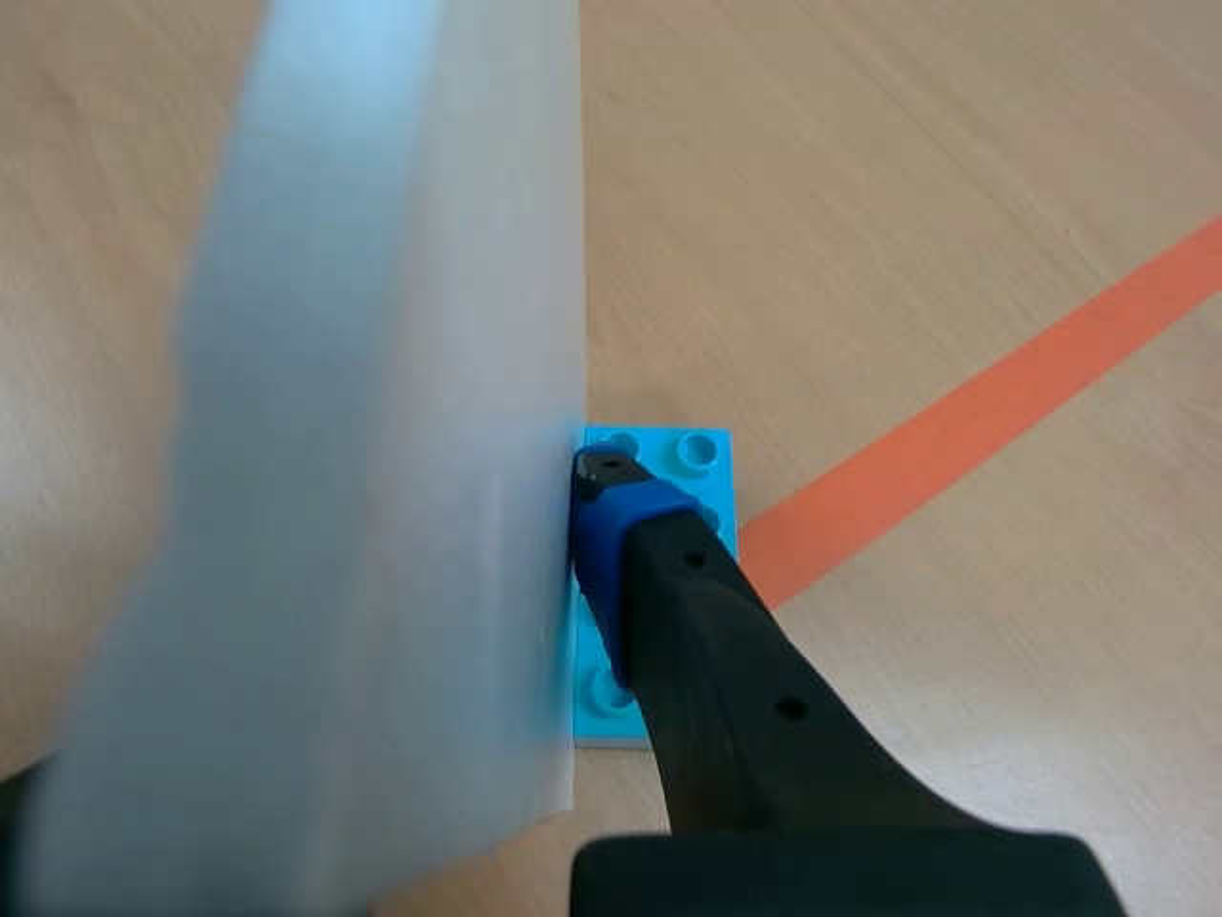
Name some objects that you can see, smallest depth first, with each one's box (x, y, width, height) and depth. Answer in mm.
- blue toy brick: [571, 426, 166, 323], 170 mm
- orange tape strip: [739, 218, 483, 391], 193 mm

